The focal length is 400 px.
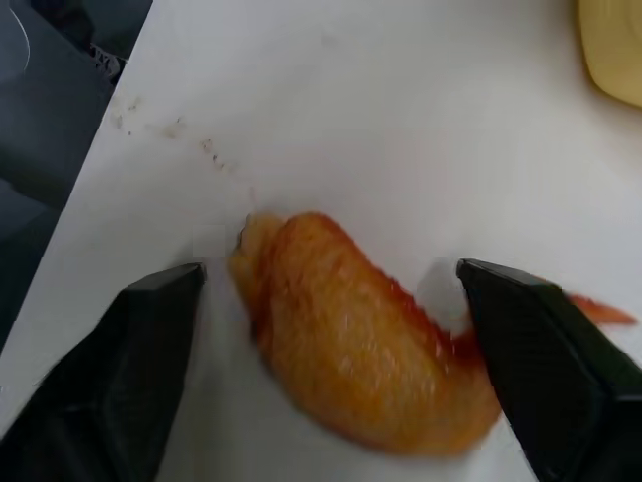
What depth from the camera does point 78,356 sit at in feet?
0.203

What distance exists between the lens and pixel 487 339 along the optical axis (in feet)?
0.279

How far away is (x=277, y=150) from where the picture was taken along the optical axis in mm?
122

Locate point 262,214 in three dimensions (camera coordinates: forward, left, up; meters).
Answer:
(0.113, 0.015, 0.007)

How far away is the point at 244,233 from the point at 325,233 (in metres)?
0.026

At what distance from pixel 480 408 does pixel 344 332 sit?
0.034 metres

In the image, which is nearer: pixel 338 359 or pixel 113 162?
pixel 338 359

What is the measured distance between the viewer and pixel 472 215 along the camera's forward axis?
0.117 meters

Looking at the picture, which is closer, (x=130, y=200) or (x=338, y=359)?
(x=338, y=359)

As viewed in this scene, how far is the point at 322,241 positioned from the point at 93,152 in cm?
7.9

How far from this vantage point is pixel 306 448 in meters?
0.086

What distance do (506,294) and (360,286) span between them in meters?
0.029

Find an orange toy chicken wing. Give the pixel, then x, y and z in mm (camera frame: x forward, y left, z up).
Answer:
(346,346), at (80, -6, -21)

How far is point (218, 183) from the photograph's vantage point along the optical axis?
117 mm

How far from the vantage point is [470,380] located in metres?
0.085

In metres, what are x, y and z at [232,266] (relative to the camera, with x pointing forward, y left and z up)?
(0.101, 0.021, -0.007)

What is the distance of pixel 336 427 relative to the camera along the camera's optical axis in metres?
0.084

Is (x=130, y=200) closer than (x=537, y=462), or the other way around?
(x=537, y=462)
